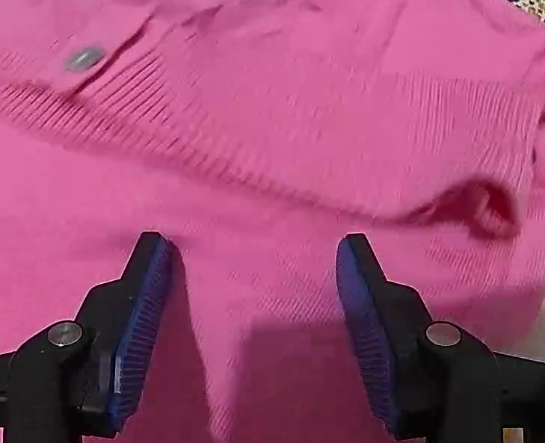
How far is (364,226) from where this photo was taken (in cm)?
12.0

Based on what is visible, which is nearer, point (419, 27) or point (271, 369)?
point (271, 369)

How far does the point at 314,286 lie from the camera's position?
11.8 centimetres

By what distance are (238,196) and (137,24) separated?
0.08 m

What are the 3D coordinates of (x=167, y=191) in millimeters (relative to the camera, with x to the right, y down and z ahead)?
(-31, -8, 132)

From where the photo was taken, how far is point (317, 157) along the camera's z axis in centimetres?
12.7

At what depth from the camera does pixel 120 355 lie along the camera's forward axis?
0.08 meters

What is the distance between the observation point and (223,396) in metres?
0.11

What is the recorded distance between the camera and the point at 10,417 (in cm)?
5.8

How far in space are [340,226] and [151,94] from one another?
0.07 meters

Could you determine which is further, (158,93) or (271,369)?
(158,93)

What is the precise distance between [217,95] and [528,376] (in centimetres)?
11.3

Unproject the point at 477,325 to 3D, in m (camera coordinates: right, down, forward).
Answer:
(0.052, 0.028, 0.108)

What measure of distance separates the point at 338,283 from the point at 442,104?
60 millimetres

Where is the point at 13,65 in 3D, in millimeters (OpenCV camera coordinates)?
(-99, -56, 148)

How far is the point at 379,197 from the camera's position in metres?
0.12

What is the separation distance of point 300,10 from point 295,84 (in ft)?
0.12

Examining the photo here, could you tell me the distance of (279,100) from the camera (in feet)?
0.44

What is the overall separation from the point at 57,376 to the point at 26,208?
8.6cm

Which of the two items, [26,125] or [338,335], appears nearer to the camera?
[338,335]

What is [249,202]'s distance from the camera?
12.9 cm
